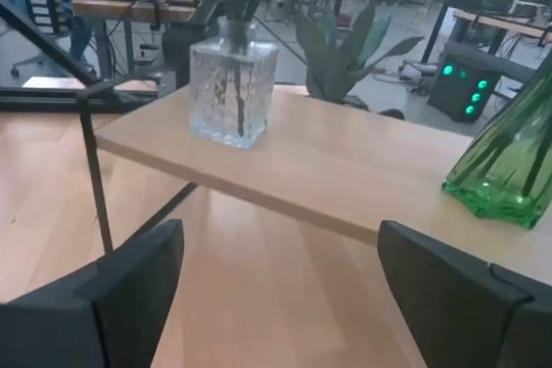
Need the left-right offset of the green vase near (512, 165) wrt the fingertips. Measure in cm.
16 to the right
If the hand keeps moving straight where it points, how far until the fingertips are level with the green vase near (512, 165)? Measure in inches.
4
